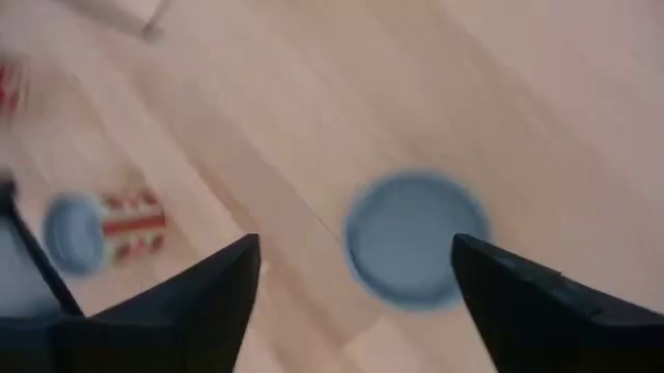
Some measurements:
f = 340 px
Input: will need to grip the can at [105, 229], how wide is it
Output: roughly 5.1 cm
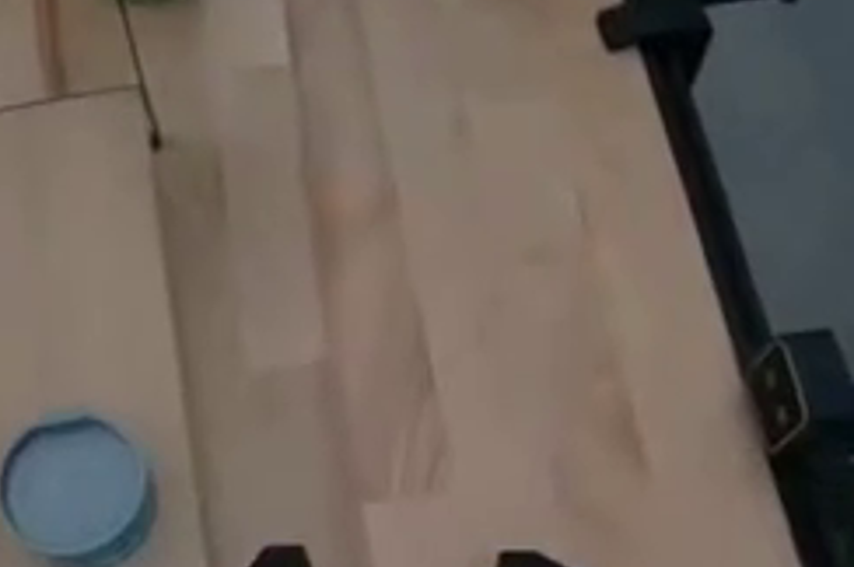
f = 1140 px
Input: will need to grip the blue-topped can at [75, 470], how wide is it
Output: roughly 7.1 cm
